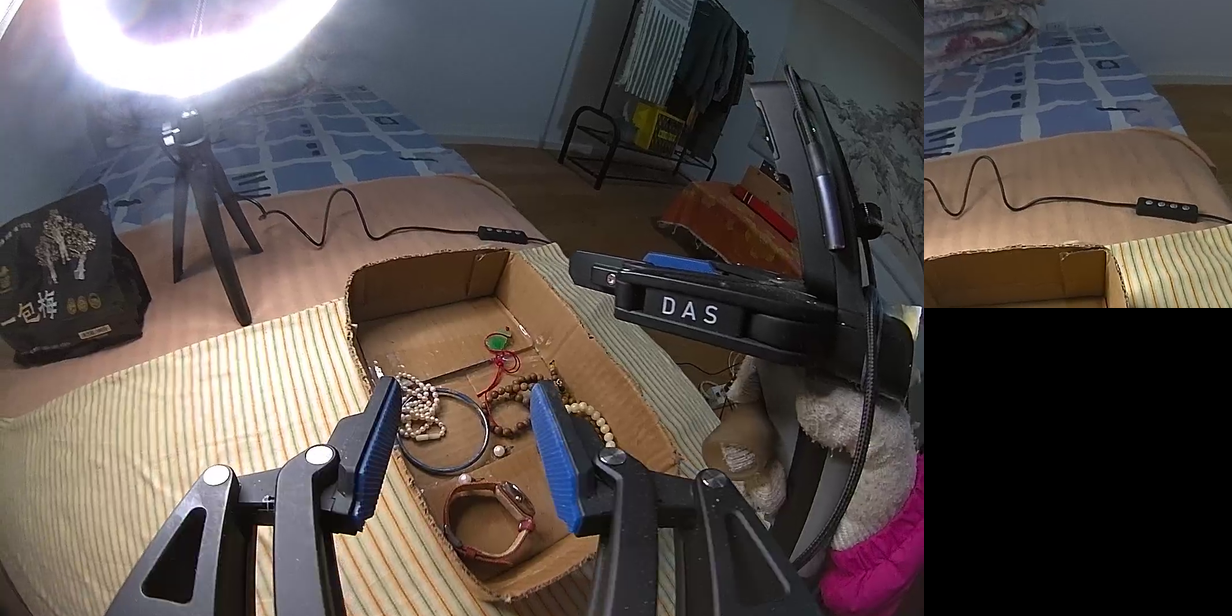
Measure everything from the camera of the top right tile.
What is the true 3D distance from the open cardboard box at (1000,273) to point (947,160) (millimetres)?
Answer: ~308 mm
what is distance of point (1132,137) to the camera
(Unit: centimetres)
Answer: ~53.0 cm
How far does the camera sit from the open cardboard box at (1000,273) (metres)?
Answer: ~0.261 m
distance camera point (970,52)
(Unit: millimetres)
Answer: ~1031 mm
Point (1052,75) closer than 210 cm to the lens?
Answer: Yep
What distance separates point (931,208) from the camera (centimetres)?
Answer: ~42.3 cm
